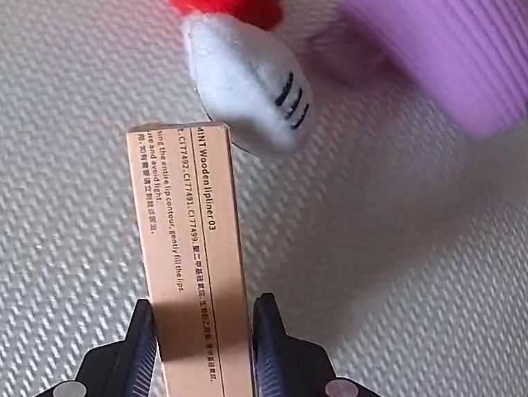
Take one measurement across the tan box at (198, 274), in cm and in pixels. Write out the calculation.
Real span ≈ 2.6 cm
Endpoints: (147, 280), (242, 270)
Apparent span = √((242 - 147)² + (280 - 270)²) = 96 px
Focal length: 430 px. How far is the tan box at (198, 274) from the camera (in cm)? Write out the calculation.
Distance from the camera = focal length × real span / apparent span = 430 × 2.6 / 96 = 11.6 cm
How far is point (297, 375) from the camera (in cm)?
8.4
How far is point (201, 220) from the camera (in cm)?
11.2
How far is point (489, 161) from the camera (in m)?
0.15
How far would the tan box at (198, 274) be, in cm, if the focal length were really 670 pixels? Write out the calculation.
Distance from the camera = focal length × real span / apparent span = 670 × 2.6 / 96 = 18.1 cm
